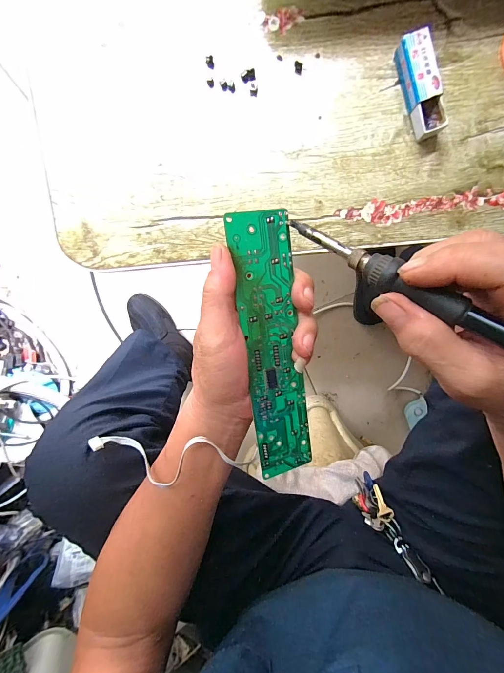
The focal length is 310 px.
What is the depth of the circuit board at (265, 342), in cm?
23.4
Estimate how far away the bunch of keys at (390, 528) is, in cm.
41.4
